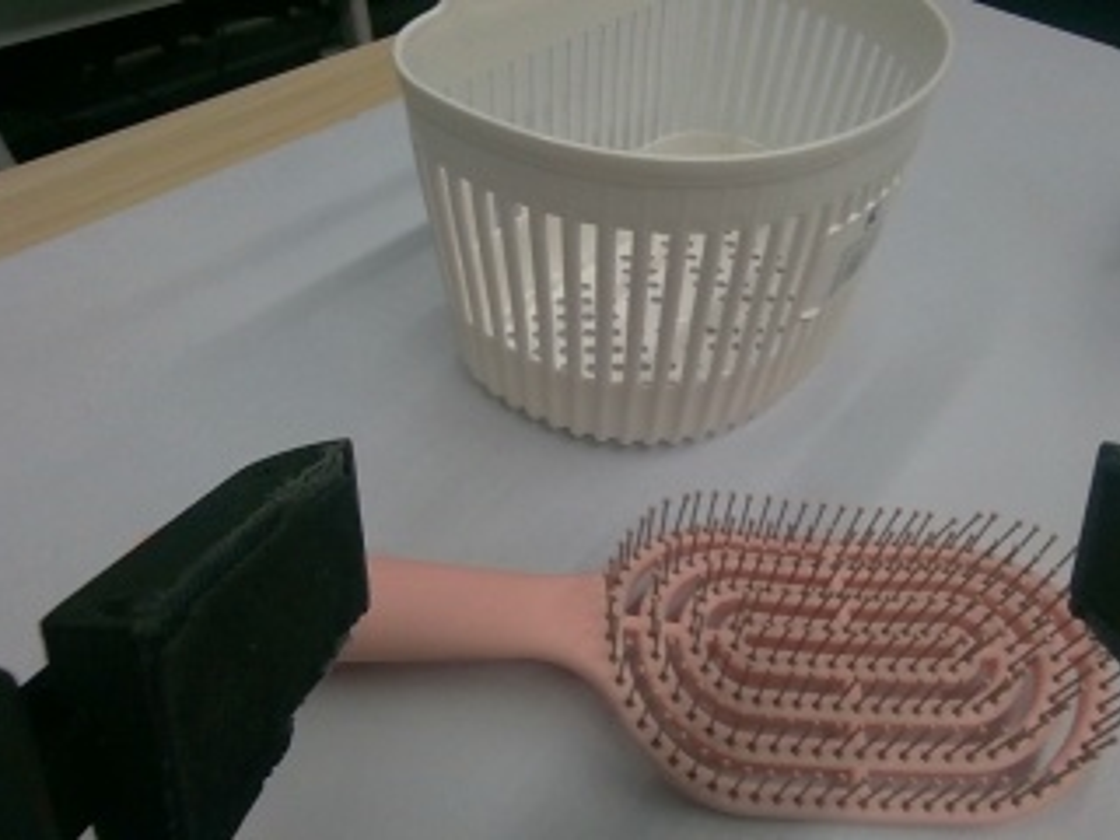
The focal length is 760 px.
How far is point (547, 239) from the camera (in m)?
0.18
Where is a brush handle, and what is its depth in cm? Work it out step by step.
Pixel: (453, 614)
Opposite edges: (474, 660), (479, 569)
Size in pixels = sqrt((479 - 474)^2 + (660 - 569)^2) = 91 px
Actual size ≈ 2.0 cm
Depth = focal length * actual size / size in pixels = 760 * 2.0 / 91 = 16.7 cm
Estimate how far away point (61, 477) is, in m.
0.21
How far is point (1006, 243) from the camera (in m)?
0.33
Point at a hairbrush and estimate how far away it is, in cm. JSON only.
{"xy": [848, 670], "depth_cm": 18.1}
